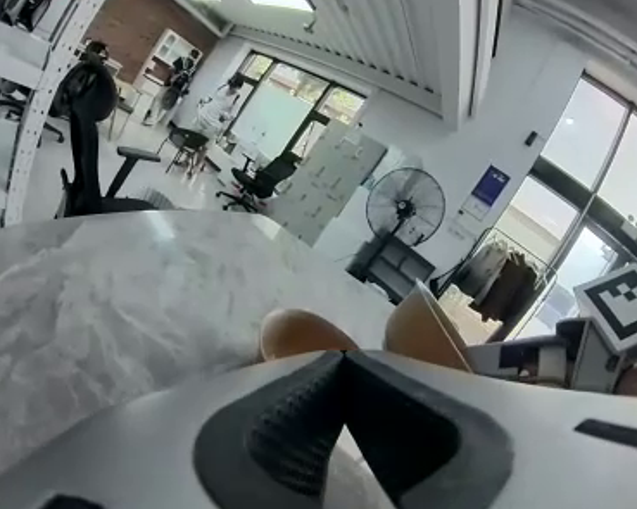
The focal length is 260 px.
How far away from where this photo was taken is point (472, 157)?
113.75 inches

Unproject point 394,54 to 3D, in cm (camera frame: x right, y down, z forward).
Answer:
(95.3, -258.1, 270.1)

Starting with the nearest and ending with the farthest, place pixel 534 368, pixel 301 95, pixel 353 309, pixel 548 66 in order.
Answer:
pixel 534 368, pixel 353 309, pixel 548 66, pixel 301 95

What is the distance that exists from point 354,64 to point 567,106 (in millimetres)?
3258

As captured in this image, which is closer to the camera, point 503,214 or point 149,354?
point 149,354

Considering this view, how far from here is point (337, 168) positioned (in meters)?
3.229

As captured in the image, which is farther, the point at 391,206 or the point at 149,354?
the point at 391,206

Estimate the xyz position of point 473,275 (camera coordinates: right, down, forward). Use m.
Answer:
(1.878, 0.286, 2.869)

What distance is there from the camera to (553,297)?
8.897ft

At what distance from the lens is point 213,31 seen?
14.032ft

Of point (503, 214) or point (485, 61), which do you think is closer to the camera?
point (485, 61)

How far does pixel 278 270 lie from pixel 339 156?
309.6cm

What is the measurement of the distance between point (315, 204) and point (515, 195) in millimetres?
2680

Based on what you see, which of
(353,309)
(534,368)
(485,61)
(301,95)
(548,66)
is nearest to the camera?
(534,368)

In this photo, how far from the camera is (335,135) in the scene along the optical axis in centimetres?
324.9

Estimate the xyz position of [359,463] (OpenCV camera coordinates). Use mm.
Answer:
(33, 184, 198)

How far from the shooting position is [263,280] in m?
0.380

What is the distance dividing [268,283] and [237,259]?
2.34 inches

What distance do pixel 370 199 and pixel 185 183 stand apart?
2477 millimetres

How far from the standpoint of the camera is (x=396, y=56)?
2.712 metres

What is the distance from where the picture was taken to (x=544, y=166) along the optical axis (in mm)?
2622

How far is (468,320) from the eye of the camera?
3.182m

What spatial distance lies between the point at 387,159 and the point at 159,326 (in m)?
3.309
